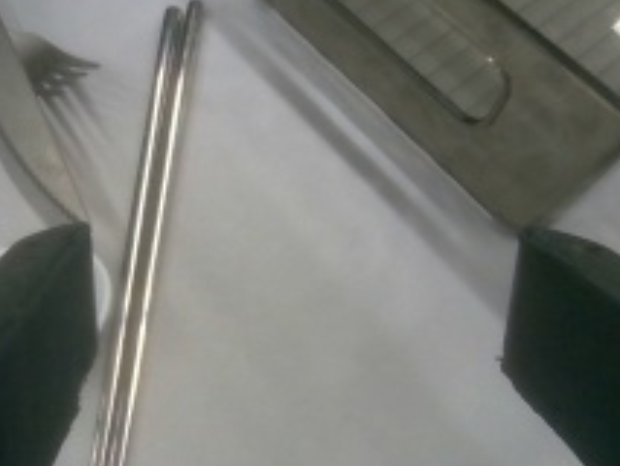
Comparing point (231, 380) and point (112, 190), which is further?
point (112, 190)

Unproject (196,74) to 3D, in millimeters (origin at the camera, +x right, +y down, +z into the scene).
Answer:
(-44, -62, 241)

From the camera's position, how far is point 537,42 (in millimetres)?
164

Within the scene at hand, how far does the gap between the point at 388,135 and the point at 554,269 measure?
0.15 meters

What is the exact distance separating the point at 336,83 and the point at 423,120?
0.04m

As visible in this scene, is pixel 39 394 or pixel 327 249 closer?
pixel 39 394

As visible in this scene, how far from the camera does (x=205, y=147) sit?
229mm

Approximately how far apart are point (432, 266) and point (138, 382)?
0.10 metres

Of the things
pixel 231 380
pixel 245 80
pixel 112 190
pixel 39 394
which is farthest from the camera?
pixel 245 80

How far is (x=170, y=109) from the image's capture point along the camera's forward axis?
0.766ft

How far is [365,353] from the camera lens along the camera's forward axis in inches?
8.06

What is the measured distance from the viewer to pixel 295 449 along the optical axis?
0.19 meters

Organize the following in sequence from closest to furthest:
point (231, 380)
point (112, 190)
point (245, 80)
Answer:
1. point (231, 380)
2. point (112, 190)
3. point (245, 80)

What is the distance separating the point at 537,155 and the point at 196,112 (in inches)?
4.68

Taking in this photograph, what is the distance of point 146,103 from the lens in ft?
0.77

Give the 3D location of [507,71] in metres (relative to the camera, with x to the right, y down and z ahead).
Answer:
(0.053, -0.044, 0.178)

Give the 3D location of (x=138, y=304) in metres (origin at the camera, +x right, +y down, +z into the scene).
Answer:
(-0.056, 0.023, 0.202)

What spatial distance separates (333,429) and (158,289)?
71 millimetres

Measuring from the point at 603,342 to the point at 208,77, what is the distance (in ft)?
0.63

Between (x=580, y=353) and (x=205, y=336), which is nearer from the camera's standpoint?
(x=580, y=353)

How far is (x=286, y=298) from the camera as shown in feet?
0.69

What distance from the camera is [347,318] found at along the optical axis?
0.685 feet

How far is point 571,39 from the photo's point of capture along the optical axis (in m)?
0.26
